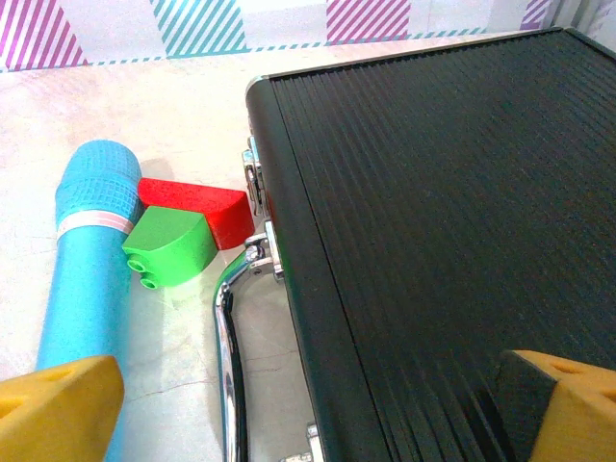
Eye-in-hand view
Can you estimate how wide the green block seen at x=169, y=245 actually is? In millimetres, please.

roughly 42 millimetres

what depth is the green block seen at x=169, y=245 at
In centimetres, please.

Looks like 18.3 centimetres.

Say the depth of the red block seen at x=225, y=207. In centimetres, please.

Looks like 19.6 centimetres.

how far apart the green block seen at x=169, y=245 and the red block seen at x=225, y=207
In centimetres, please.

Somewhere around 3.4 centimetres.

